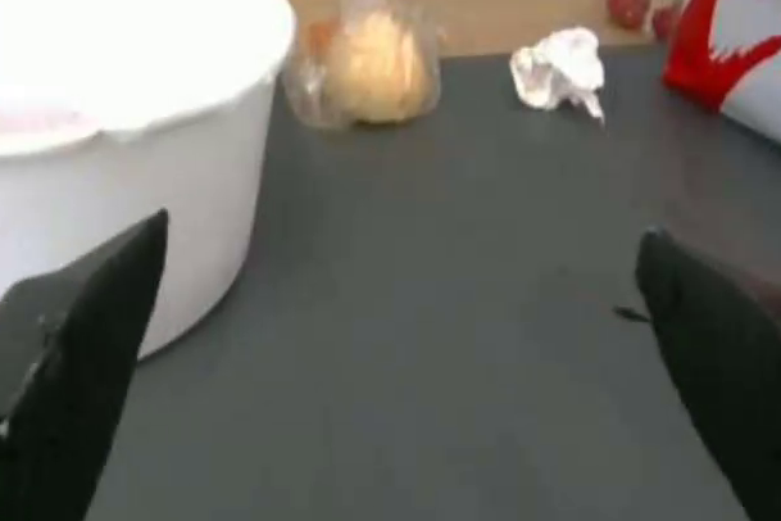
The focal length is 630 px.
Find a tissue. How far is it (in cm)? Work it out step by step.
Position in the image: (555, 72)
Opposite edges: (513, 77), (603, 75)
Size in the image = √((603 − 513)² + (77 − 75)²) = 90 px
Real size ≈ 6.6 cm
Depth = focal length × real size / size in the image = 630 × 6.6 / 90 = 46.2 cm
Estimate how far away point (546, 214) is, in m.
0.378
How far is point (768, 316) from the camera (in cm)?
9.2
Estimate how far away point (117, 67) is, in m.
0.374
